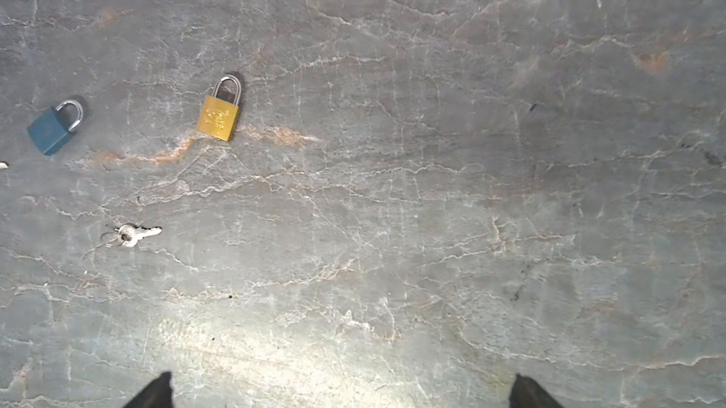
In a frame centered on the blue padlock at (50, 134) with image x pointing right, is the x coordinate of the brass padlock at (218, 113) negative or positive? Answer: positive
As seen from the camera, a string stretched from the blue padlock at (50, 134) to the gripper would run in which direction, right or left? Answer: right
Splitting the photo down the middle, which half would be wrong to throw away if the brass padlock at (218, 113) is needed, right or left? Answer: left
